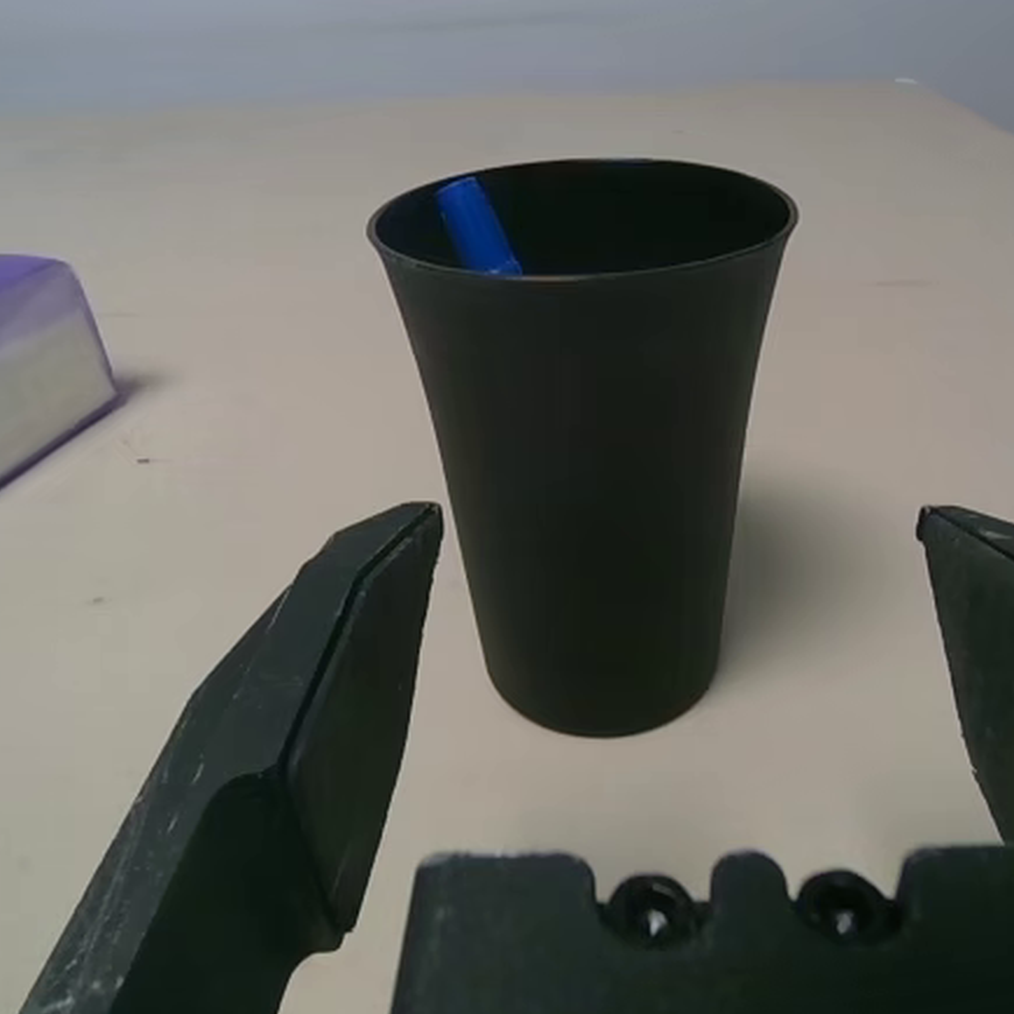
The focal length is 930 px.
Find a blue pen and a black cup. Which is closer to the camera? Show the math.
Blue pen: pixel (476, 227), depth ≈ 20.2 cm
Black cup: pixel (590, 430), depth ≈ 17.1 cm
Compare the depths: 17.1 < 20.2
Closer: black cup
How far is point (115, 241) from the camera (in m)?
0.58
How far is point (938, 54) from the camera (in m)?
1.40
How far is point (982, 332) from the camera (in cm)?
40.9
